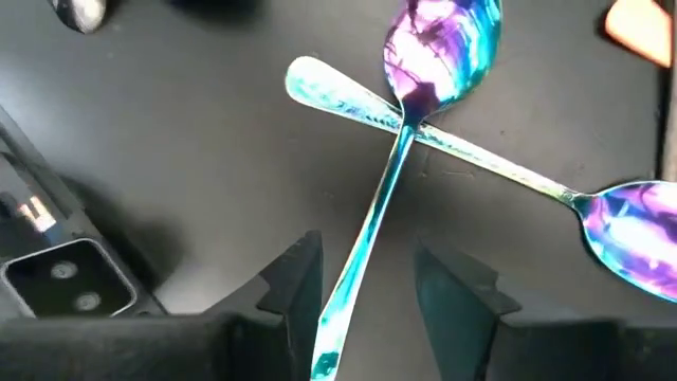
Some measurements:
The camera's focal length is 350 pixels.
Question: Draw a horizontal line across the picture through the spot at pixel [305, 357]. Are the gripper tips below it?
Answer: no

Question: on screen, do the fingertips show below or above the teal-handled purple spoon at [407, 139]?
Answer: below

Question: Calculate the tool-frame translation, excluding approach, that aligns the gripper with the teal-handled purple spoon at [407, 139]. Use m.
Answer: right 0.021 and up 0.023

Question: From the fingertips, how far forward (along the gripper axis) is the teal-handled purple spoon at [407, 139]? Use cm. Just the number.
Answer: 5.8

